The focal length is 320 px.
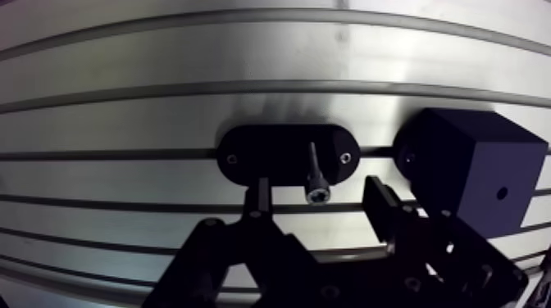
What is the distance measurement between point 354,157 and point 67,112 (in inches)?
9.14

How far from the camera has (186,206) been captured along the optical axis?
0.262m

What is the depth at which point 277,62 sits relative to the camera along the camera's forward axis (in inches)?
8.15

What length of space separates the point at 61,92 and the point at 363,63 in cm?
23.6

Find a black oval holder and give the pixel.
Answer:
(262, 153)

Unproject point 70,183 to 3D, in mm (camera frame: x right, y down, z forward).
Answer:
(-178, 25, 252)

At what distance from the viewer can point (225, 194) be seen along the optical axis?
25.0 cm

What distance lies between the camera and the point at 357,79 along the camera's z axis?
21.0 centimetres

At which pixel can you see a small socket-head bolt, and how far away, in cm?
(314,174), 19.5 cm

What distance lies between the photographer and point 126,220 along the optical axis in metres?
0.265

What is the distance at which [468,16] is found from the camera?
0.185m

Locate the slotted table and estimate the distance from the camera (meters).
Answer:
(164, 73), 0.211 meters

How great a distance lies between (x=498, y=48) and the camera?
7.57 inches

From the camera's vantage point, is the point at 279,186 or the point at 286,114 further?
the point at 279,186

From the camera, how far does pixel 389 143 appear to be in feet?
0.754

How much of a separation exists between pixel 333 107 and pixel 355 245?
0.130 metres

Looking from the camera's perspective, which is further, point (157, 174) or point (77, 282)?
point (77, 282)

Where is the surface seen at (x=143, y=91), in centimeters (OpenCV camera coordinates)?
(-9.1, -5.0, 22.3)

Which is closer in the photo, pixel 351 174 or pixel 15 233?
pixel 351 174

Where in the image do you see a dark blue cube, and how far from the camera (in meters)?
(459, 160), 0.171 meters

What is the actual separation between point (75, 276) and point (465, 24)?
465 mm
